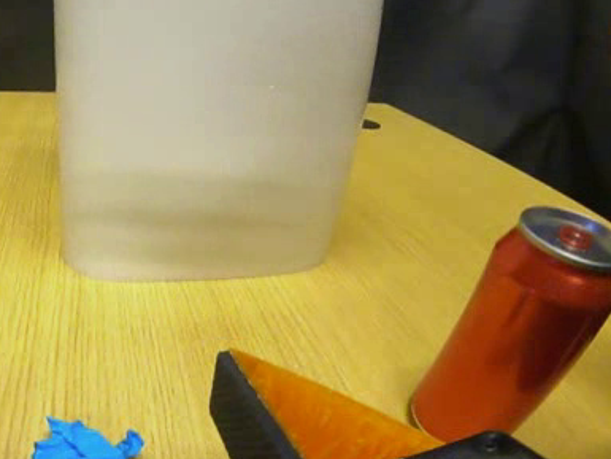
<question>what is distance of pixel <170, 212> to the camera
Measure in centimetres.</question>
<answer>26</answer>
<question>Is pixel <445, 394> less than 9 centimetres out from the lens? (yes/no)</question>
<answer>No.</answer>
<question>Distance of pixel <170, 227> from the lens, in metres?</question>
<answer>0.26</answer>
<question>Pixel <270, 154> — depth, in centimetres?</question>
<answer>26</answer>
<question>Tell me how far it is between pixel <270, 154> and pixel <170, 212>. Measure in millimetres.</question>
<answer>63</answer>
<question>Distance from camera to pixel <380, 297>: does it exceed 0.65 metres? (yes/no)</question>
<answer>No.</answer>
